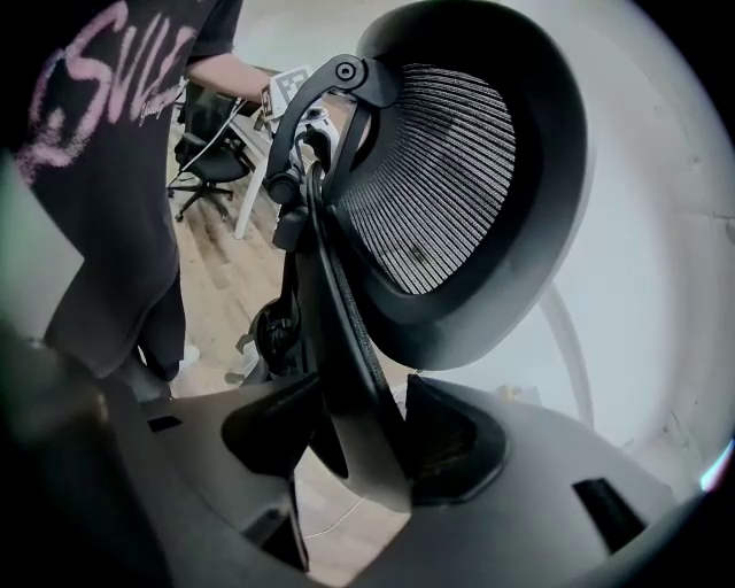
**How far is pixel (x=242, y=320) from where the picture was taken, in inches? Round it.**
It's 37 inches away.

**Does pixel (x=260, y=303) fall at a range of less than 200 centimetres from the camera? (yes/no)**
Yes.

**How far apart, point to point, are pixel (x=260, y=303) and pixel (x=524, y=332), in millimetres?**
That's roughly 2187 millimetres.

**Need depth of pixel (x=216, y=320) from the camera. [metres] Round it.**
Roughly 0.82 metres from the viewpoint.

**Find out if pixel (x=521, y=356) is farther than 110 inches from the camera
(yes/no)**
No.

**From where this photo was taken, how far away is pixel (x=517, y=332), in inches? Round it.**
51 inches from the camera.

